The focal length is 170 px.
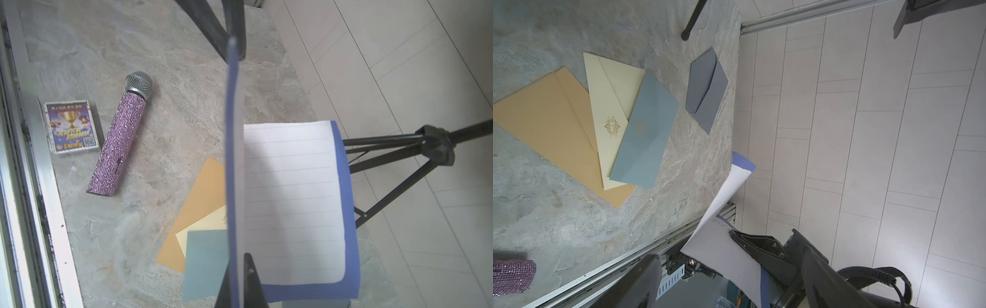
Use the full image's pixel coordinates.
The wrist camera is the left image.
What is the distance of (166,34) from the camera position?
46.1 centimetres

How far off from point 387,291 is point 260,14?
1005 millimetres

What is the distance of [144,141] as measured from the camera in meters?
0.360

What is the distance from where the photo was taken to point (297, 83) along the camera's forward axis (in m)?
0.652

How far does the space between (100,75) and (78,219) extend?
0.881 ft

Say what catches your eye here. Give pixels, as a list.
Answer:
- letter paper [290, 199]

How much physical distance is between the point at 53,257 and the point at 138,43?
437 millimetres

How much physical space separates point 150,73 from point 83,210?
304mm

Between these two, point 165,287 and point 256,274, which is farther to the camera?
point 165,287

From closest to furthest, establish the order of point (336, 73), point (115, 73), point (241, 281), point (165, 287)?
point (241, 281) < point (165, 287) < point (115, 73) < point (336, 73)

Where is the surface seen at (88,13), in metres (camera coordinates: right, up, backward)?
(-0.336, 0.316, -0.389)

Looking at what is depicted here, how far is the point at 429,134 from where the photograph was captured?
0.264 meters

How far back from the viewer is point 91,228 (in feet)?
0.937

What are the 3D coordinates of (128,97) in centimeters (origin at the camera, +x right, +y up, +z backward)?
(-20.9, 11.5, -32.7)

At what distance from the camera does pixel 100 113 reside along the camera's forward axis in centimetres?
33.7

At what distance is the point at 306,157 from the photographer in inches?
6.04

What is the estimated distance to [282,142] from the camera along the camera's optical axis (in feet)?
0.510

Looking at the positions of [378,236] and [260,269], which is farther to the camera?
[378,236]
